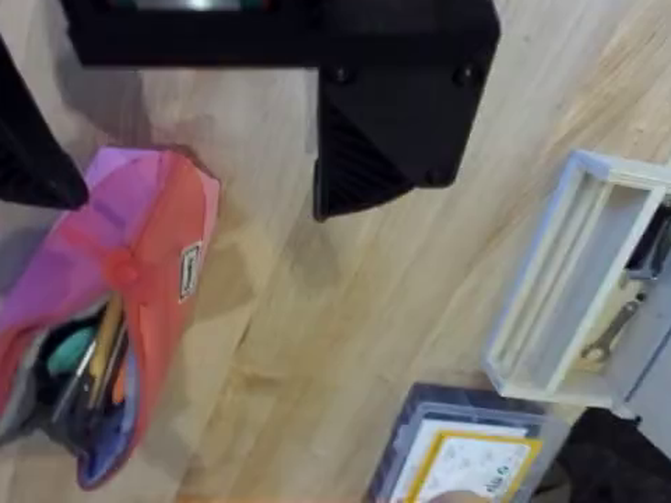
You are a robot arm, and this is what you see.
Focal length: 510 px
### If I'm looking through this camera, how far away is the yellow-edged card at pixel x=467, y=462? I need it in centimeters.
Estimated at 42.8 cm.

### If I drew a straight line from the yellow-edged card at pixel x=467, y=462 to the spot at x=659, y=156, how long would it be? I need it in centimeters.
It's about 27.4 cm.

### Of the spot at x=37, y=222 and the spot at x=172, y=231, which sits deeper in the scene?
It's the spot at x=37, y=222.

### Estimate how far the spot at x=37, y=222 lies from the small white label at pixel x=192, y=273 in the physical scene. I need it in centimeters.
It's about 11.1 cm.

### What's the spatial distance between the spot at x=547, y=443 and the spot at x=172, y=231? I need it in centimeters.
Roughly 35.2 cm.

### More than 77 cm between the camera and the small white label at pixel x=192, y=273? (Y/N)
N

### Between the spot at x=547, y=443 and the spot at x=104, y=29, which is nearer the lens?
The spot at x=104, y=29 is in front.

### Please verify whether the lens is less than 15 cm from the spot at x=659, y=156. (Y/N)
N

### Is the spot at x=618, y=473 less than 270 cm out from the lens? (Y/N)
Y

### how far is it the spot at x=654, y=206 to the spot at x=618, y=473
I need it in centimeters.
Roughly 191.5 cm in a straight line.

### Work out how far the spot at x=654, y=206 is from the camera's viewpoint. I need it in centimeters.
33.3 cm or so.

